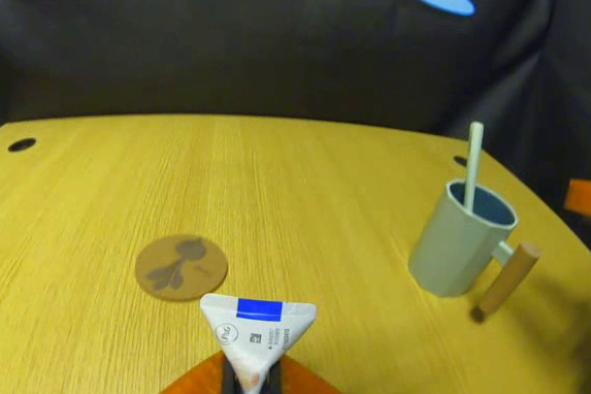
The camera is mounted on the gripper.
To protect a centred gripper from the round brown coaster seen at (181, 266), on which side should a bumper pad go, left or right? Return JSON.
Answer: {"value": "left"}
Which side of the image centre is crowded by the pale cup, right or left? Return JSON.
Answer: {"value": "right"}
Consider two claims. First: the toothpaste tube is farther from the lens than the wooden handle. Second: the wooden handle is farther from the lens than the toothpaste tube. Which one is correct, the second claim or the first claim? Return JSON.
Answer: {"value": "the second claim"}
